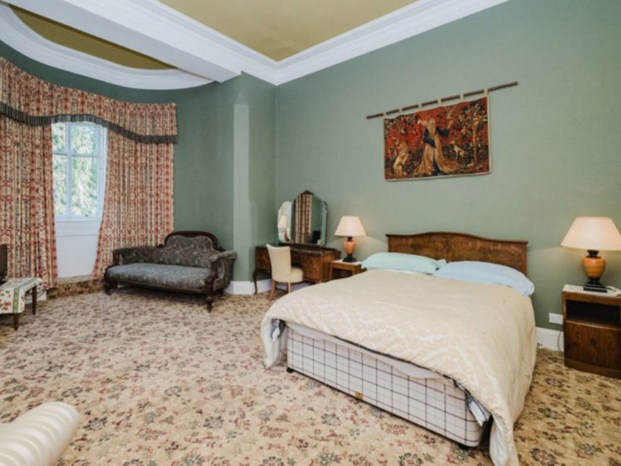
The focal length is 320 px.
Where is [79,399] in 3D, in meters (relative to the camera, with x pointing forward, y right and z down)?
(2.03, -1.56, 1.12)

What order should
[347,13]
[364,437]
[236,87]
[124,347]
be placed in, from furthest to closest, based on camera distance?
[236,87] → [347,13] → [124,347] → [364,437]

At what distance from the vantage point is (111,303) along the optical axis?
420cm

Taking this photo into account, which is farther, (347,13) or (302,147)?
(302,147)

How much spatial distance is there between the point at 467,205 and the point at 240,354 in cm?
279

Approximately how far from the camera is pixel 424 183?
3856mm

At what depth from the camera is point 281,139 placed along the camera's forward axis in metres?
5.21

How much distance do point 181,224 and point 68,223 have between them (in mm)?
1690

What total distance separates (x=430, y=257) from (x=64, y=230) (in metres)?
5.27

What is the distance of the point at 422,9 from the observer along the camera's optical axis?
3705 mm

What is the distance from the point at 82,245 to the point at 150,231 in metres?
1.05

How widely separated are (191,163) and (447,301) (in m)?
4.68

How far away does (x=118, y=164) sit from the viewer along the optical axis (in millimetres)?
4968

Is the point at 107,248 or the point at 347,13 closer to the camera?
the point at 347,13

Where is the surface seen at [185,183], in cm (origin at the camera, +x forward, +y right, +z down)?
(545, -222, -86)

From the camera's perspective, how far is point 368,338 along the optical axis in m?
1.97

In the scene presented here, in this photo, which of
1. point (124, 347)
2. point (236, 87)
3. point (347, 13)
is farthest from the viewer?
point (236, 87)

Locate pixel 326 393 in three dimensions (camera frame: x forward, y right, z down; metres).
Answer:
(2.27, 0.10, 1.13)

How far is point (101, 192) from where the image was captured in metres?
5.11

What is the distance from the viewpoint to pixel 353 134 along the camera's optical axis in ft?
14.4

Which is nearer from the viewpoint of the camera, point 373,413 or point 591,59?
point 373,413

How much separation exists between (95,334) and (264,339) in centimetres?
199

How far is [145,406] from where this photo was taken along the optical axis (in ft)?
6.53
